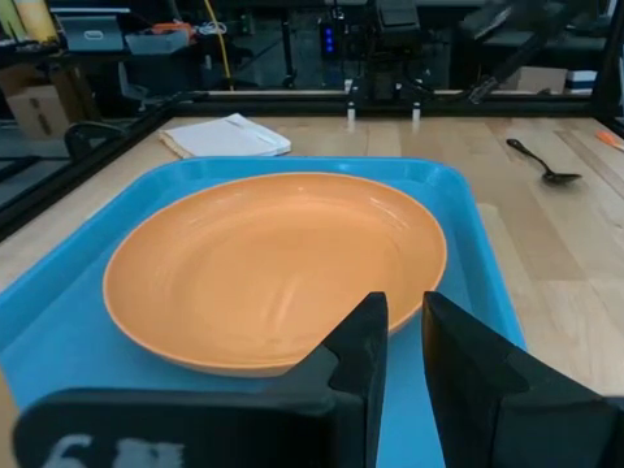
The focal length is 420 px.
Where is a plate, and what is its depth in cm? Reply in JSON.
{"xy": [239, 273], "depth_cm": 34.7}
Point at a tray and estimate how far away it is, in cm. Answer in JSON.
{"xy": [61, 346], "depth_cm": 28.2}
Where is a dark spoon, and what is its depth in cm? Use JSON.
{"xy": [551, 177], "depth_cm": 49.5}
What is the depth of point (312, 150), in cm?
59.0
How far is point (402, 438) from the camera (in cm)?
22.6
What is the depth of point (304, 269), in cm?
35.2
